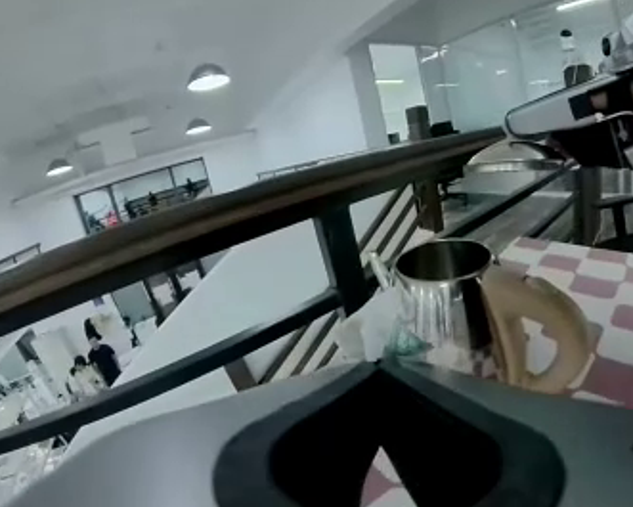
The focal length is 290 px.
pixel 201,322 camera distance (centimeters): 183
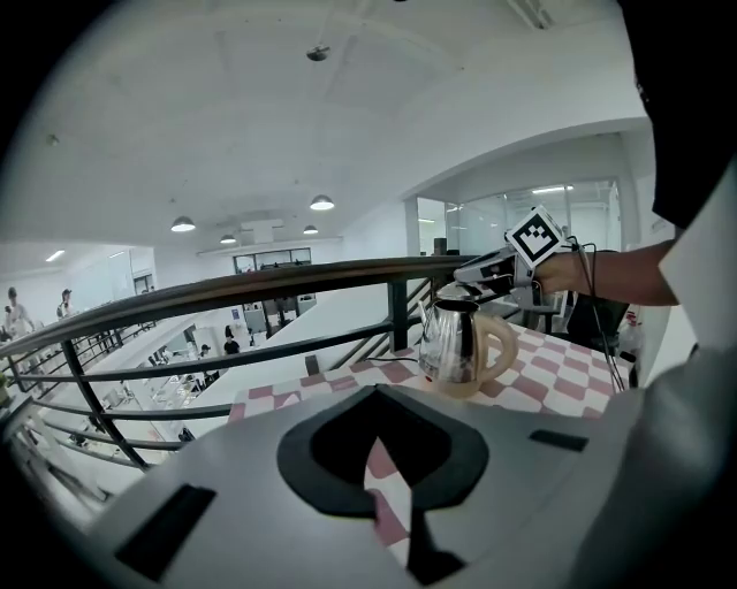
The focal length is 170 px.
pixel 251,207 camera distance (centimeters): 451
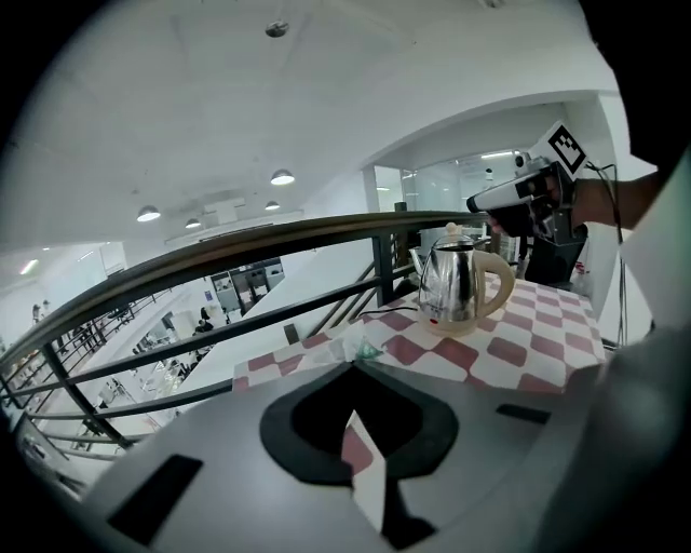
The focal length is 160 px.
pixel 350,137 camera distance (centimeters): 246
